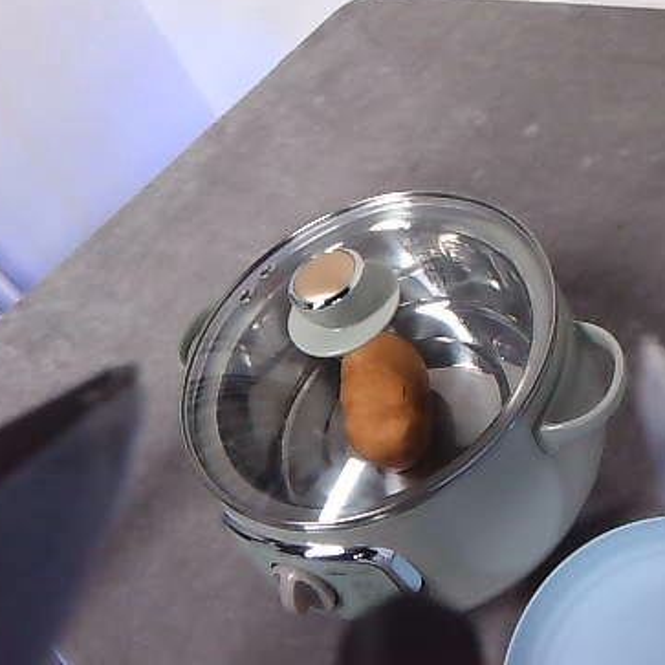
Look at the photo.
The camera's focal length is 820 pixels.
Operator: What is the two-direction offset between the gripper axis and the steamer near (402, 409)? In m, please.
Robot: 0.003 m to the right / 0.210 m down
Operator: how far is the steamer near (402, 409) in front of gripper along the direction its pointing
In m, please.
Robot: 0.304 m
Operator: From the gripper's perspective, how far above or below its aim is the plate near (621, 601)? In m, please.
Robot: 0.291 m down
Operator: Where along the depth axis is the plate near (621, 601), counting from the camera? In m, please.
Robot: 0.461 m
